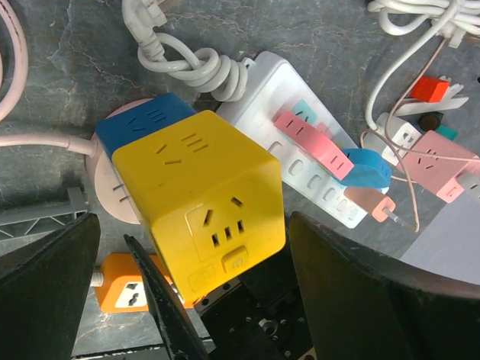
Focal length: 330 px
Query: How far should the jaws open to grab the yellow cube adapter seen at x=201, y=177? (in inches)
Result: 2.3 inches
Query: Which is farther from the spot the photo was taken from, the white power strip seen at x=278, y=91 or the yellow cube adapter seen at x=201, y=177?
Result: The white power strip
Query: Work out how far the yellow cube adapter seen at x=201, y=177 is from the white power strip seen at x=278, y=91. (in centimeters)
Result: 16.3 centimeters
